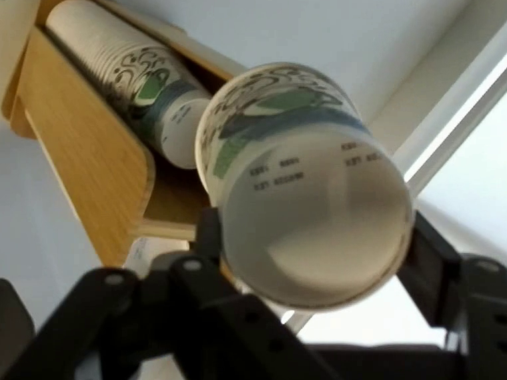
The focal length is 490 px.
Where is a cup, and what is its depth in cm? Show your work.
Position in the image: (300, 175)
Opposite edges: (219, 211), (389, 159)
Apparent size = sqrt((389 - 219)^2 + (211 - 159)^2) = 178 px
Real size ≈ 5.3 cm
Depth = focal length * real size / apparent size = 490 * 5.3 / 178 = 14.6 cm
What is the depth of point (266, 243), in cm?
15.4
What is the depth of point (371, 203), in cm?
15.0
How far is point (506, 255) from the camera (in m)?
0.983
